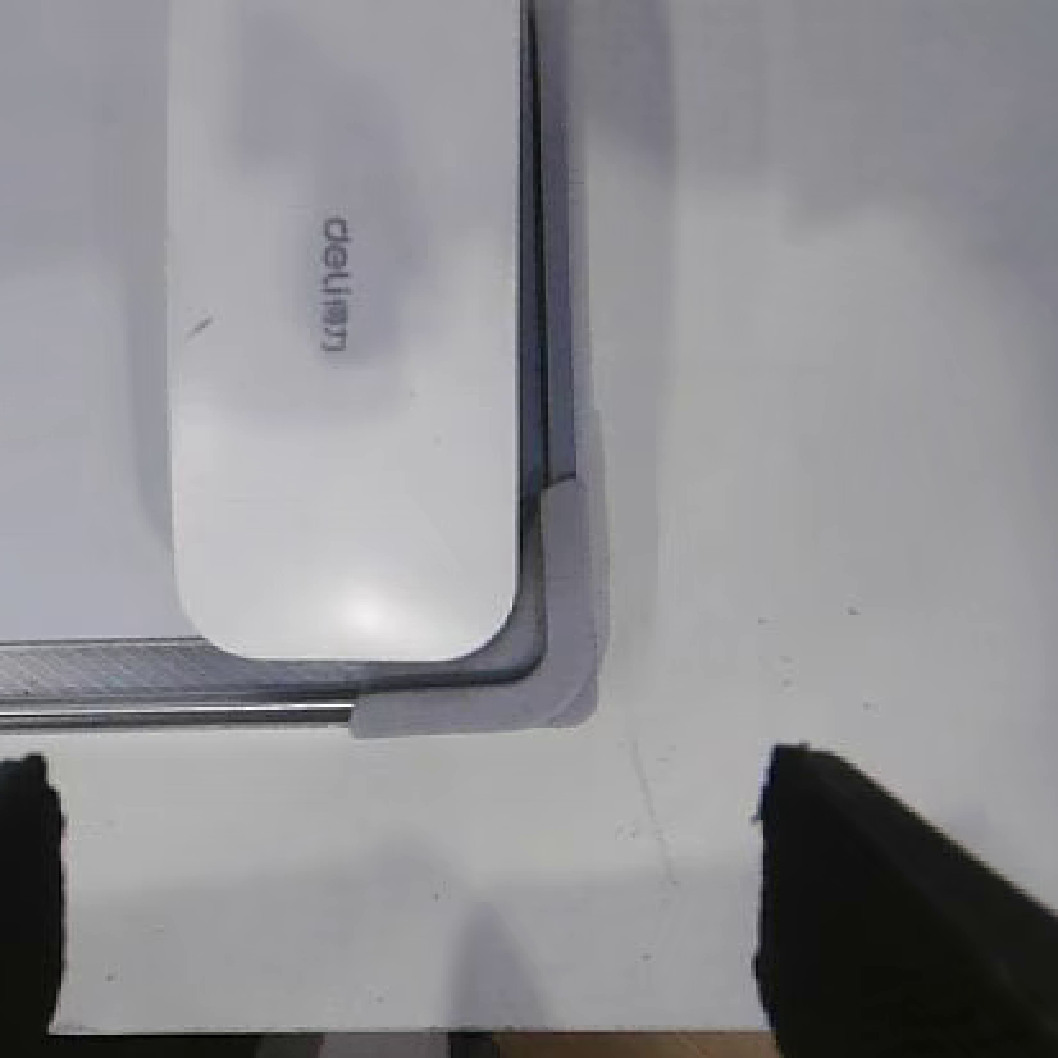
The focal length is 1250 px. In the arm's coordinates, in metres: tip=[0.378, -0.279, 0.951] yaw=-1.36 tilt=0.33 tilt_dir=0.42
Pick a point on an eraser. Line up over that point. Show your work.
Eraser: at (339, 308)
Spot straight below the gripper: (434, 649)
Gap right in the image ≈ -0.016 m
Gap up in the image ≈ 0.060 m
Image right, in the arm's axes = (cos(yaw), sin(yaw)) = (cos(-1.36), sin(-1.36)) = (0.209, -0.978)
Image up, in the arm's axes = (-sin(yaw), cos(yaw)) = (0.978, 0.209)
Move = gap right * image right + gap up * image up = -0.016 * (0.209, -0.978) + 0.060 * (0.978, 0.209) = (0.055, 0.028) m
Target = tip + move = (0.378, -0.279) + (0.055, 0.028) = (0.433, -0.251) m
Length of the move = sqrt(0.055^2 + 0.028^2) = 0.062 m
Lined up before the move (within 0.02 m)? 0.062 >= 0.02, so no
